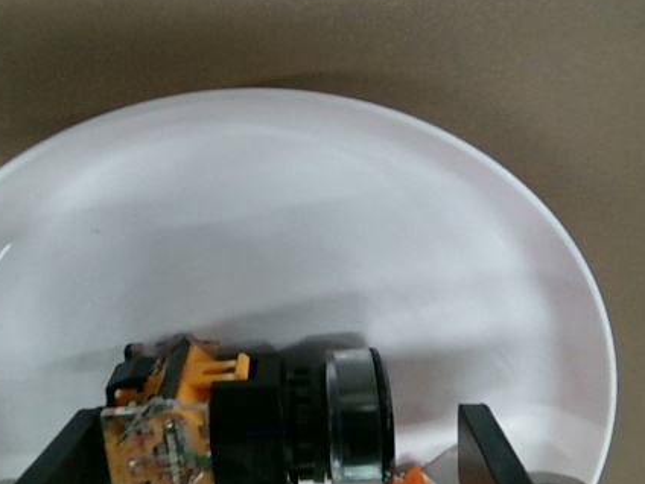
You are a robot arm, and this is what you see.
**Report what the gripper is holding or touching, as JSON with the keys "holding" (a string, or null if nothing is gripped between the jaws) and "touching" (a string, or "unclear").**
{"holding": null, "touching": "unclear"}

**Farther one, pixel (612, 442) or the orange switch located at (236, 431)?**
pixel (612, 442)

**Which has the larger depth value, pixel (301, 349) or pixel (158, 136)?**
pixel (301, 349)

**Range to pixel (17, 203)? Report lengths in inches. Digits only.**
5.1

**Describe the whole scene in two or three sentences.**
A white plate or shallow dish sits on a plain brown surface, cut off by the left and bottom edges of the photo. Near its bottom is a part with an orange and clear body, a black middle and a silver ring with a black rim, which looks like an electrical switch or push button. Two dark gripper jaws reach in from the bottom edge, and a small bit of something orange shows between them.

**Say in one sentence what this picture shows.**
The picture shows an orange, black and silver switch-like part on a white plate, with the dark jaws of a gripper on either side of it.

